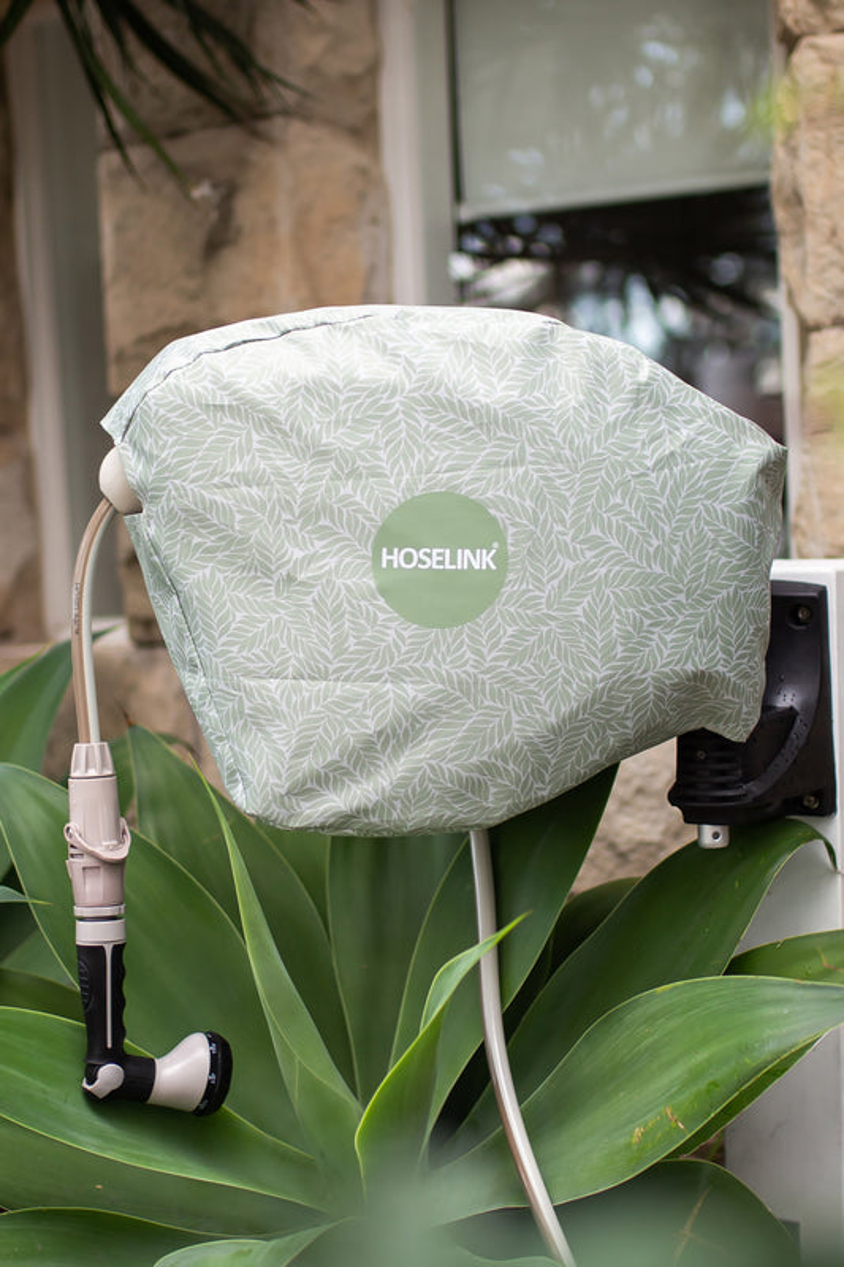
- I'd like to know which is nearer the camera: the black mounting bracket or the hose reel cover.
(A) the black mounting bracket
(B) the hose reel cover
- (B)
- How far does the black nozzle grip extend at its longest?
(A) 0.4ft
(B) 0.1ft
(C) 0.2ft
(D) 0.9ft
- (A)
- Before I do anything, I need to know how wide the hose reel cover is.
(A) 1.6ft
(B) 1.0ft
- (A)
- Planning a pinch grasp on the black nozzle grip: how wide is it?
- 0.1ft.
- How wide is the black mounting bracket from the gripper's point of view?
(A) 0.1ft
(B) 0.4ft
(C) 0.2ft
- (B)
